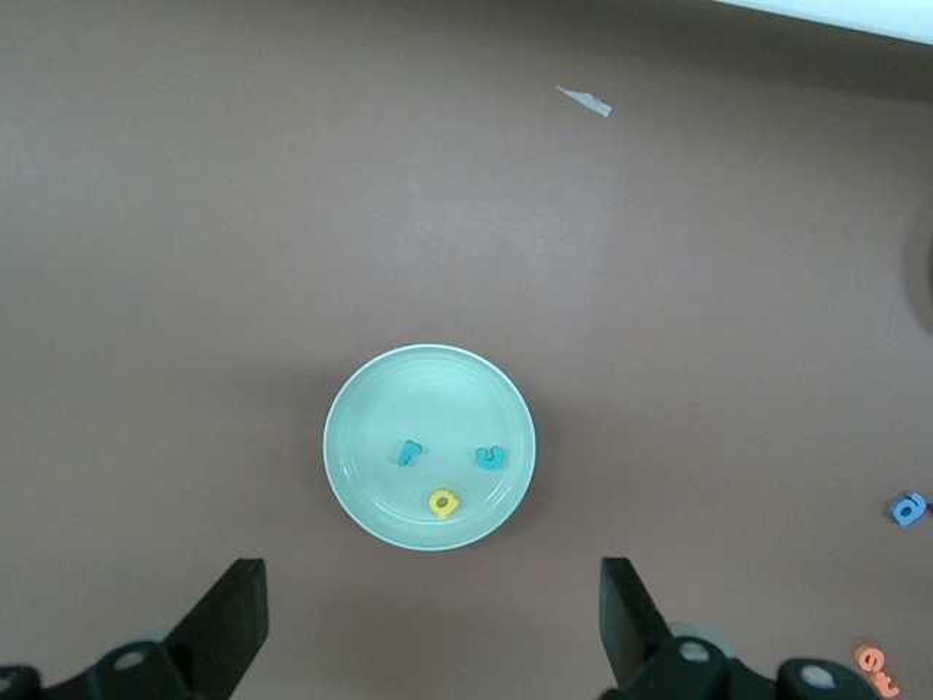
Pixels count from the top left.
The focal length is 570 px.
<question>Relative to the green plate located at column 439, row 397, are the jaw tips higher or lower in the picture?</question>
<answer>Lower</answer>
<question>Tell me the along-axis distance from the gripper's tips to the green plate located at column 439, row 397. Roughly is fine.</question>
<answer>Approximately 38 cm</answer>
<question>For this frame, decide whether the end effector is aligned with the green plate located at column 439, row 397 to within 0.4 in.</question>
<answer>No</answer>
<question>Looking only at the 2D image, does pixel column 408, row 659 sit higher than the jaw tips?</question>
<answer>No</answer>
